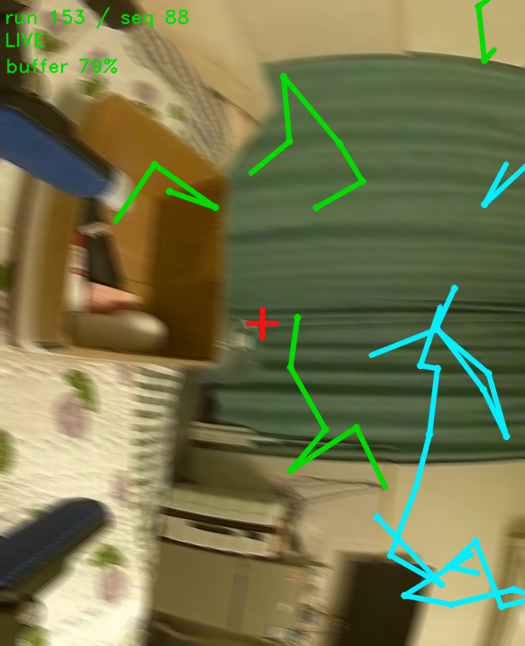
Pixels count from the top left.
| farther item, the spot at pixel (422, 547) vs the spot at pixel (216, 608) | the spot at pixel (422, 547) |
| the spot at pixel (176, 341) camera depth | 0.4 metres |
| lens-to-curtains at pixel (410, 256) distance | 1.7 metres |
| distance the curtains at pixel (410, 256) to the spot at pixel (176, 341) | 1.6 metres |
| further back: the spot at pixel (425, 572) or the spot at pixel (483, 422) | the spot at pixel (483, 422) |
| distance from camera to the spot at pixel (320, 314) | 2.3 metres |
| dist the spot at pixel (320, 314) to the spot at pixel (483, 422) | 1.2 metres |
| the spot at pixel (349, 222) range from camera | 1.5 metres |
